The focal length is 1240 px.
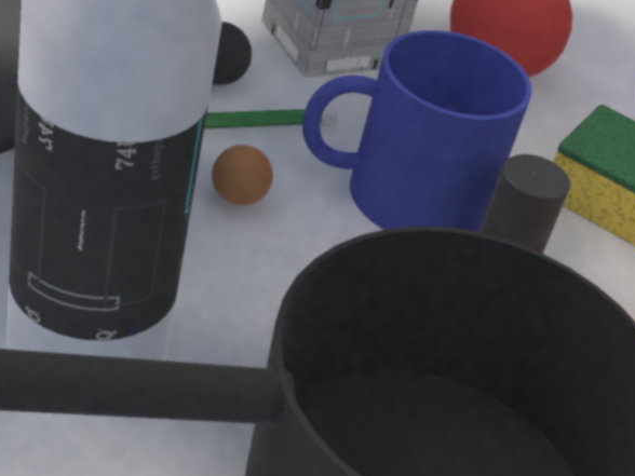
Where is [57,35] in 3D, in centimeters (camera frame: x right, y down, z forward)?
(-9.4, -7.4, 45.6)

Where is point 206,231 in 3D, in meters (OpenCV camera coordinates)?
(-0.060, -0.004, 0.678)

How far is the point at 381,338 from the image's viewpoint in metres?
0.603

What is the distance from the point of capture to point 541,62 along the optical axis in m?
0.822

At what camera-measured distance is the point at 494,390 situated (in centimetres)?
61.7

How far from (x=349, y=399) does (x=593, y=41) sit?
0.437 m

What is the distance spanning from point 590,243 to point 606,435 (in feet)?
0.638

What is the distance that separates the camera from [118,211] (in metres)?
0.502

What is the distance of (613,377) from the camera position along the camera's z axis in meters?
0.557

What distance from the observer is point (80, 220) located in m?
0.505

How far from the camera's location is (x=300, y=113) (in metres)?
0.762

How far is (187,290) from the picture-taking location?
0.641 meters

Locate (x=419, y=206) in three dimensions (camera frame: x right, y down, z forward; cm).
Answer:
(5.7, -1.7, 68.9)

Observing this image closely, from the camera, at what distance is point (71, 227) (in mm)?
508

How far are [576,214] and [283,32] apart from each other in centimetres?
22.8
